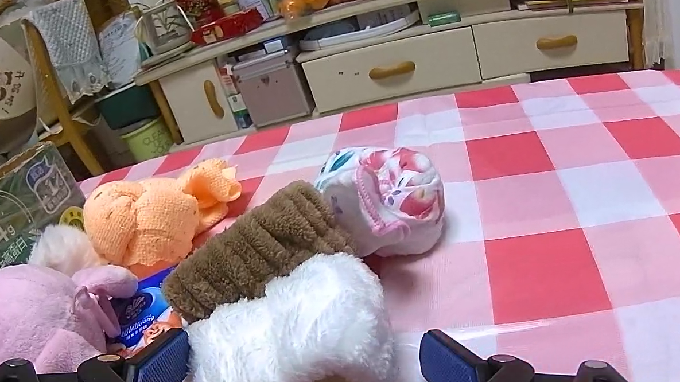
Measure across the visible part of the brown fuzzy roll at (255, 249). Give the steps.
True span ≈ 7.0 cm
Opposite edges: (163, 293), (332, 213)
Span in pixels = √((332 - 163)² + (293 - 213)²) = 187 px
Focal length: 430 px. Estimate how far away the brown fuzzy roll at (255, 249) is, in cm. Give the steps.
Depth = focal length · true span / span in pixels = 430 · 7.0 / 187 = 16.1 cm
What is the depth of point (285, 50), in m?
1.156
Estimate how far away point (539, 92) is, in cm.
28.6
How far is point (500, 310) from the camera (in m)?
0.156
